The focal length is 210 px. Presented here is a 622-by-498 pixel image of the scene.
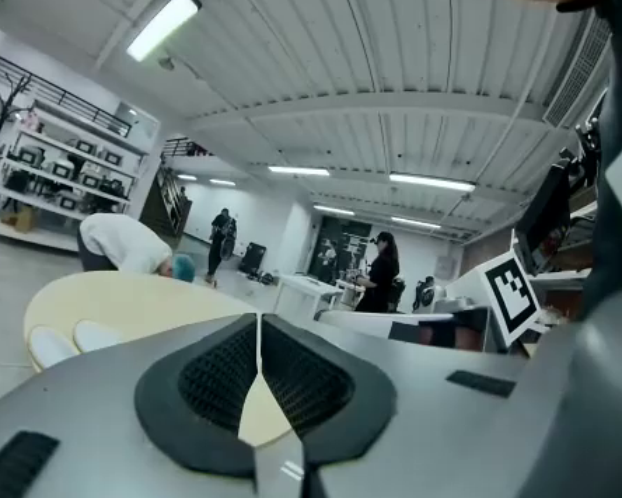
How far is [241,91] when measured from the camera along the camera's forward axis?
2356mm

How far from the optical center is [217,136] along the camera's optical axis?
3887 millimetres

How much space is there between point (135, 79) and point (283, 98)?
2613 millimetres

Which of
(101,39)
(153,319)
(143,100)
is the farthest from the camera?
(143,100)

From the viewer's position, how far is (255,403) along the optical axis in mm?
499

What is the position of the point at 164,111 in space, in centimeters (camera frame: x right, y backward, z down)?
(-263.7, -275.9, -252.1)

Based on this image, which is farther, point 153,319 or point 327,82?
point 327,82

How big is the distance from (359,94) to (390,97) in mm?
352

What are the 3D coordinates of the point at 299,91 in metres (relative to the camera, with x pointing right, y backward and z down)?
(-0.065, -2.222, -1.952)

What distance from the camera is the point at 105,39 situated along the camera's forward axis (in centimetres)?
105.1

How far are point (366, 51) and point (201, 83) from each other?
1.89 metres

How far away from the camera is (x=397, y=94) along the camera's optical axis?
74.66 inches

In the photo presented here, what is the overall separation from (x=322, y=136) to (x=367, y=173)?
137.1 centimetres

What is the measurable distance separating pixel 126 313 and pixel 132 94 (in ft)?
13.04

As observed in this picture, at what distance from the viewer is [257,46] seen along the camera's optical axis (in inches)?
60.24

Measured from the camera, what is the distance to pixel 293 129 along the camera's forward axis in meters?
3.19

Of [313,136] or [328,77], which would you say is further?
[313,136]

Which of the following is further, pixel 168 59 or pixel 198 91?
pixel 198 91

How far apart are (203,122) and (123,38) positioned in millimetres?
1996

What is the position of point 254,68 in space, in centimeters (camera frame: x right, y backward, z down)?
(-56.9, -186.3, -211.3)

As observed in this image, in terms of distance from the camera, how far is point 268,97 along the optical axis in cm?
242.2

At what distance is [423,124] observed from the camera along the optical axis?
7.618 ft

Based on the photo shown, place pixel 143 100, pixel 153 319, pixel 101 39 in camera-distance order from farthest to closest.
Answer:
1. pixel 143 100
2. pixel 101 39
3. pixel 153 319
